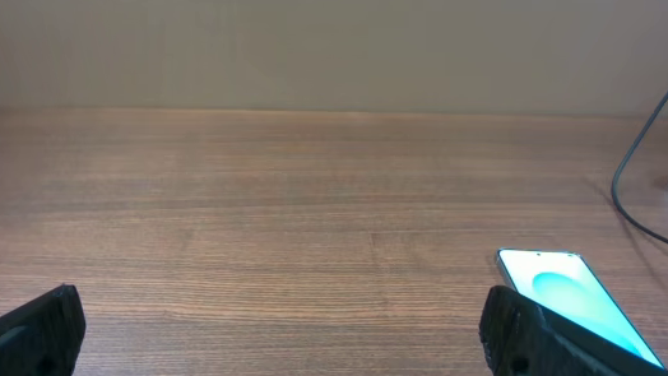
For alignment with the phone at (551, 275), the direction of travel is right.
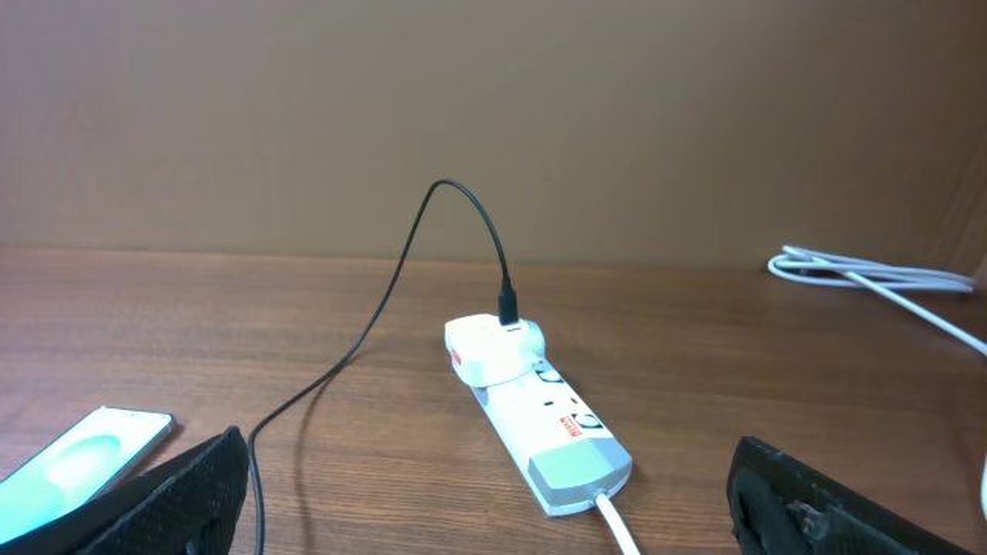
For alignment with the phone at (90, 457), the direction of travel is left.
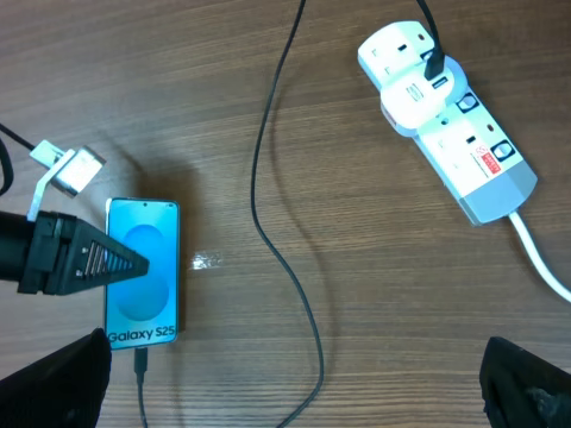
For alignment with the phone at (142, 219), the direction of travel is left.
